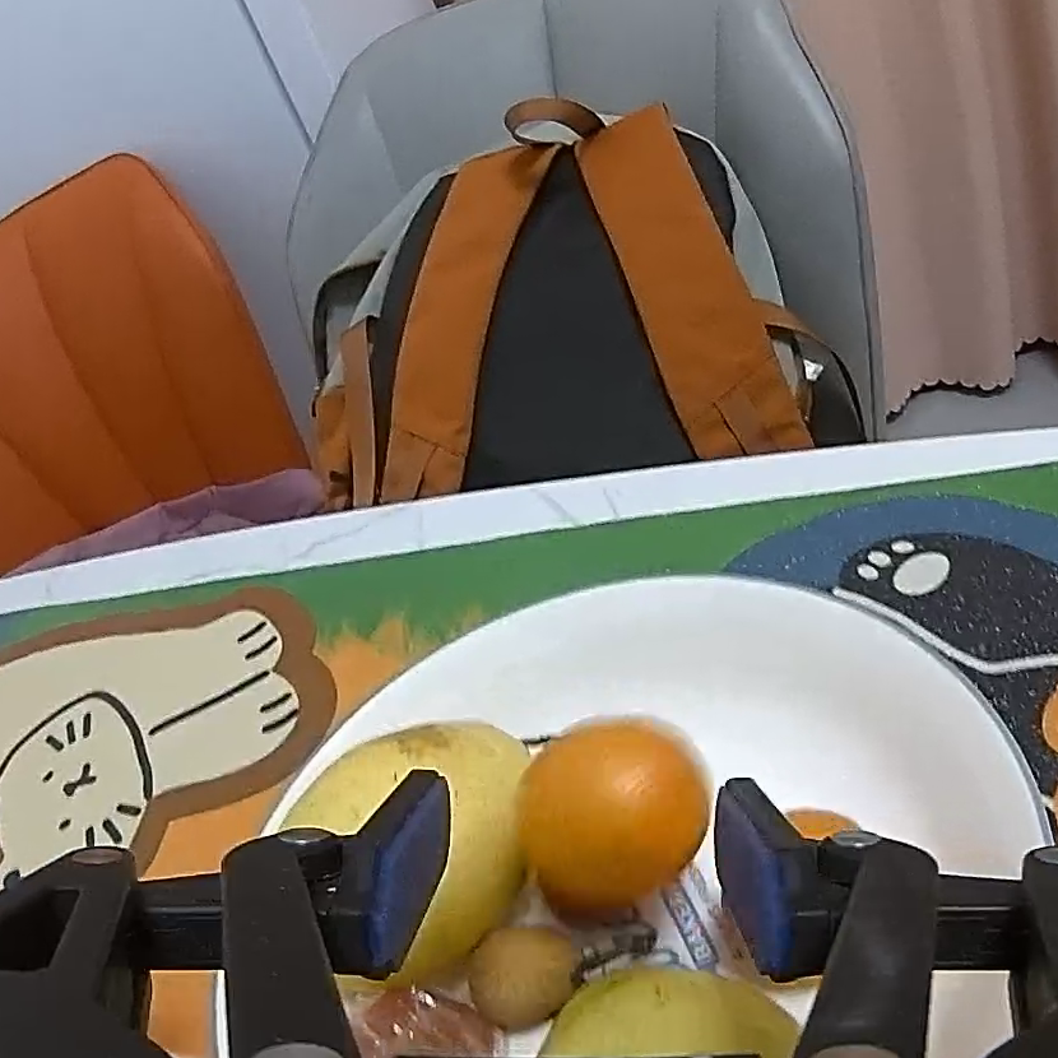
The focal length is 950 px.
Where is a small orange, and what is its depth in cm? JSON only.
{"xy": [611, 808], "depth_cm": 20.4}
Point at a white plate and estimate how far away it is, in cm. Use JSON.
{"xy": [788, 688], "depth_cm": 25.3}
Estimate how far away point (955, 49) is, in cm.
112.3
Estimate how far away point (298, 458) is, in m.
1.002
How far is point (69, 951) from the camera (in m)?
0.070
